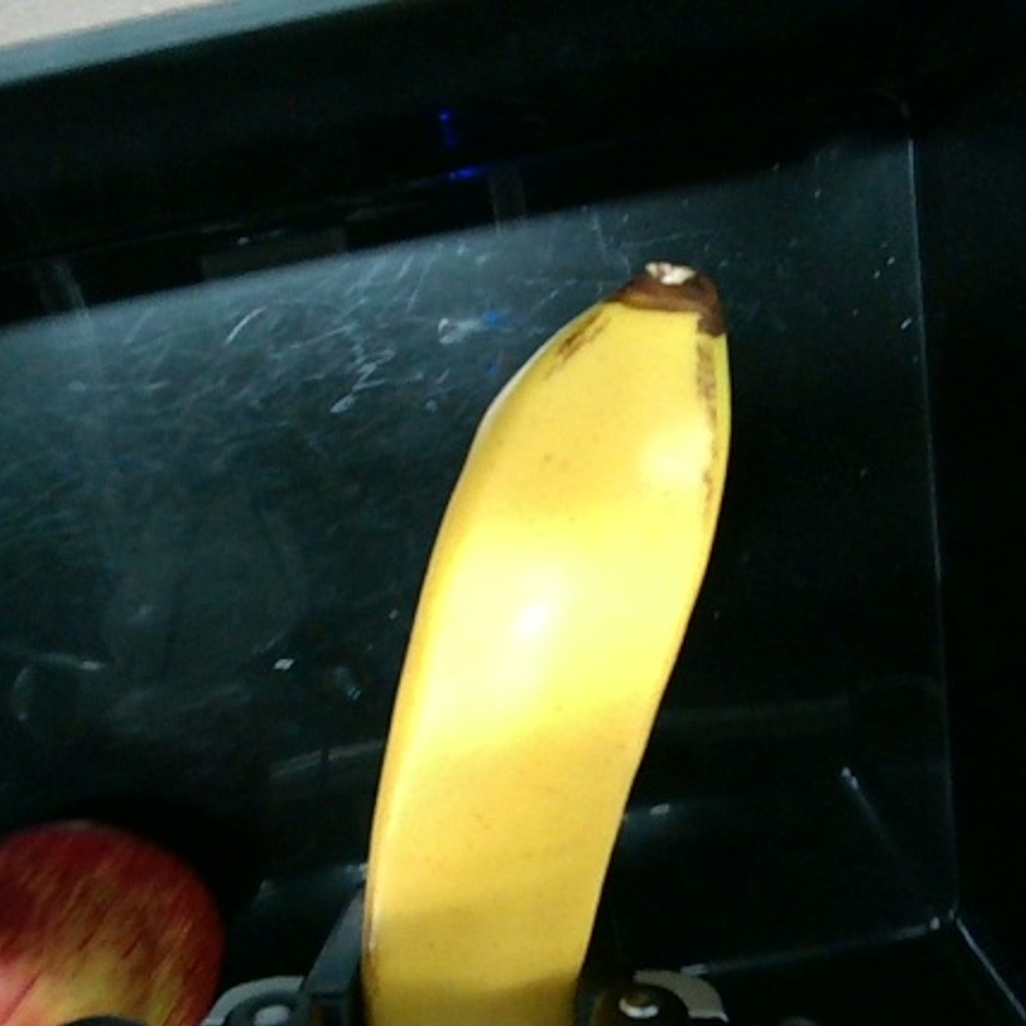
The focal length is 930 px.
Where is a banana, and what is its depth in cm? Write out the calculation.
Location: (538, 720)
Edges: (402, 682), (643, 746)
Size in the image = √((643 - 402)² + (746 - 682)²) = 249 px
Physical size ≈ 3.3 cm
Depth = focal length · physical size / size in the image = 930 · 3.3 / 249 = 12.3 cm
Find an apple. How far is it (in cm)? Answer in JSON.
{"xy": [8, 972], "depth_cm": 18.9}
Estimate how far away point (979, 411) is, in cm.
19.6
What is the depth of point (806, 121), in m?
0.196
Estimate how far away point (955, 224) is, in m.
0.189
